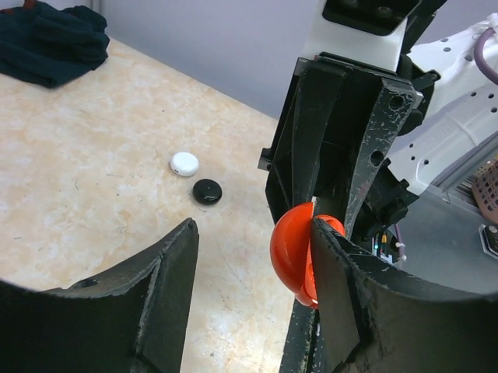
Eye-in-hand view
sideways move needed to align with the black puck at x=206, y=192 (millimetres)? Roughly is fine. 79 mm to the left.
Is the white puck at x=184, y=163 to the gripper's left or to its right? Left.
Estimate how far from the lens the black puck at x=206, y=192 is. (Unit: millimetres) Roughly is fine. Approx. 496 mm.
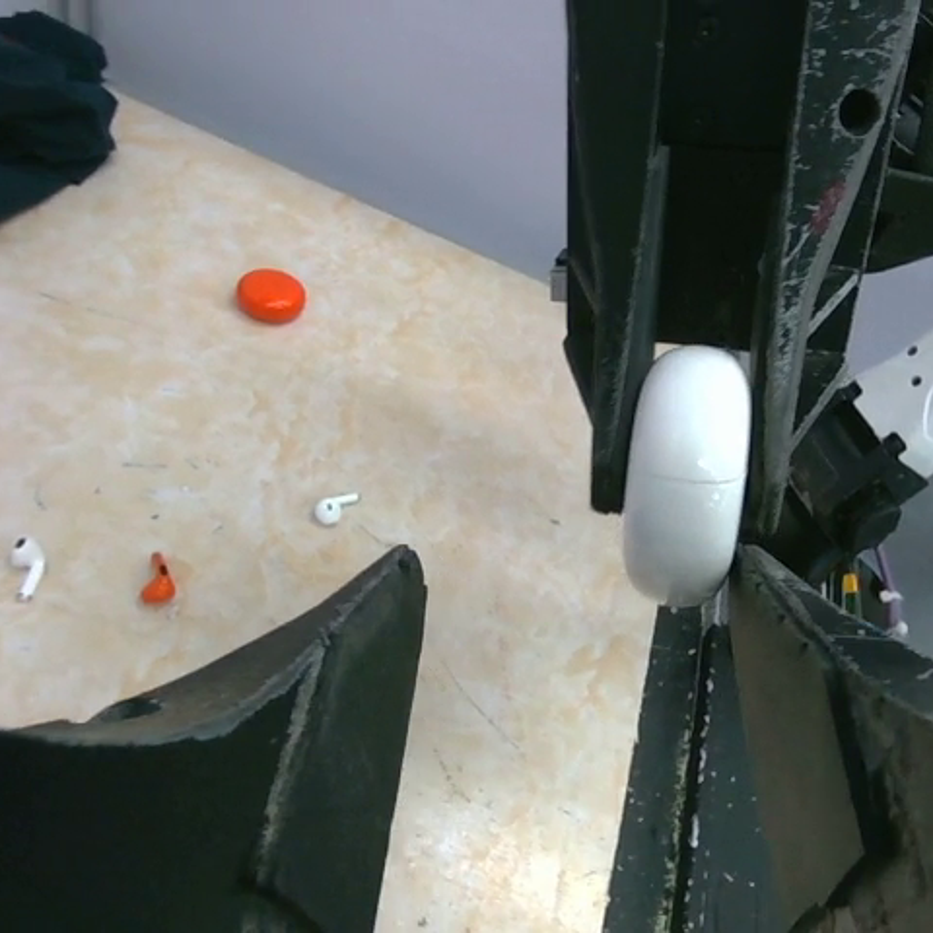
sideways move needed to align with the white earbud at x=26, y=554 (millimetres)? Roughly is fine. 283 mm to the left.
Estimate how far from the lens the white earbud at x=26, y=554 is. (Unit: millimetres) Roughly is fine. Approx. 385 mm.
